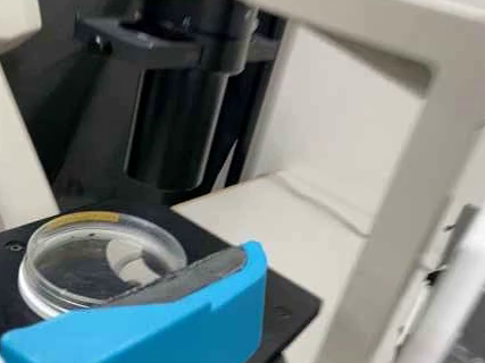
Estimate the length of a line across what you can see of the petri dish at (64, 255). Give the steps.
Real size: about 8.9 cm
Opposite edges: (17, 280), (167, 232)
Apparent size = sqrt((167 - 17)^2 + (280 - 232)^2) = 157 px
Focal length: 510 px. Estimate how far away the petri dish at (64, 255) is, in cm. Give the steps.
Depth = focal length * real size / apparent size = 510 * 8.9 / 157 = 28.9 cm
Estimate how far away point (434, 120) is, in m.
0.20
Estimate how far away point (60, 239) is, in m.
0.29
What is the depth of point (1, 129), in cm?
33.1
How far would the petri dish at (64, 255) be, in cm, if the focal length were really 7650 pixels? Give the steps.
Depth = focal length * real size / apparent size = 7650 * 8.9 / 157 = 433.7 cm
